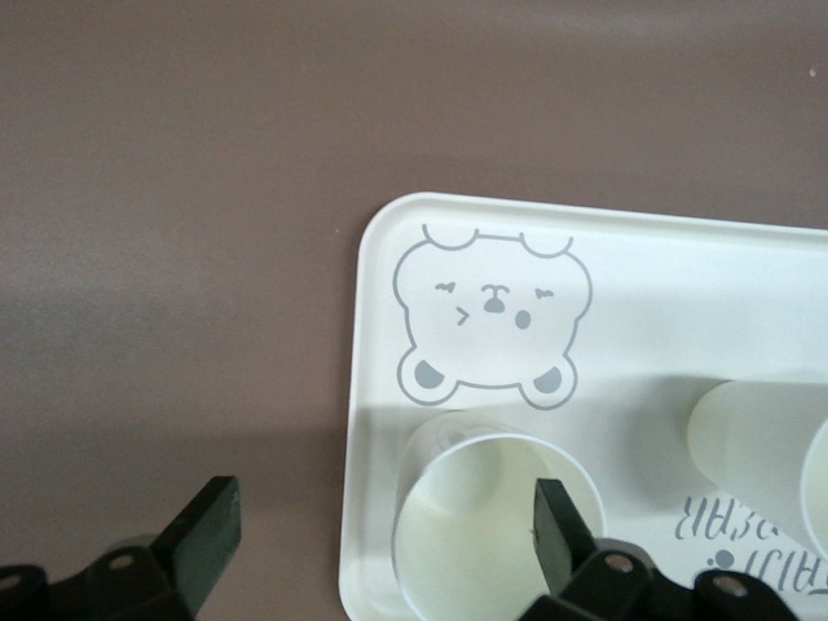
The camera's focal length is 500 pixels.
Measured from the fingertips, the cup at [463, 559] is 3.1 in away.
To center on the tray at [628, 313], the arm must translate right.
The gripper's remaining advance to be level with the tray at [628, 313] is 4.1 in.
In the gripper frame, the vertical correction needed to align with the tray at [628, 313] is 2.2 in up.
